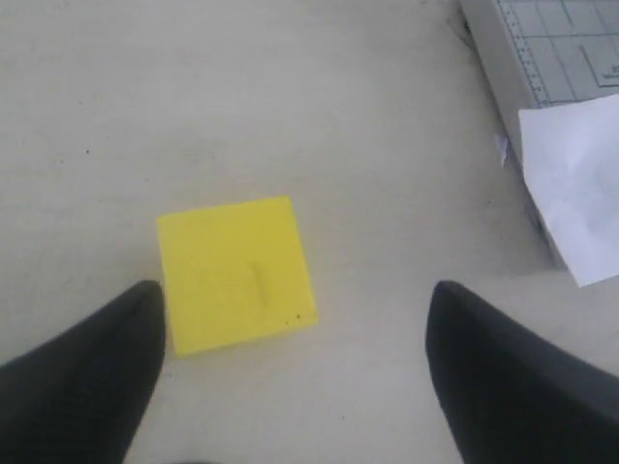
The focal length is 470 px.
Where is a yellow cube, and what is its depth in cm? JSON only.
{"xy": [237, 272], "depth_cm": 20.2}
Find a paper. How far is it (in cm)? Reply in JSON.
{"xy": [575, 185], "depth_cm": 27.5}
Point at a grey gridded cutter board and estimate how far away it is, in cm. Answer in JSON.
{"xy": [571, 49], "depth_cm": 31.9}
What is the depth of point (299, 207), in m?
0.284
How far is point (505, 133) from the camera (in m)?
0.328
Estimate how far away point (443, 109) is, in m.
0.328
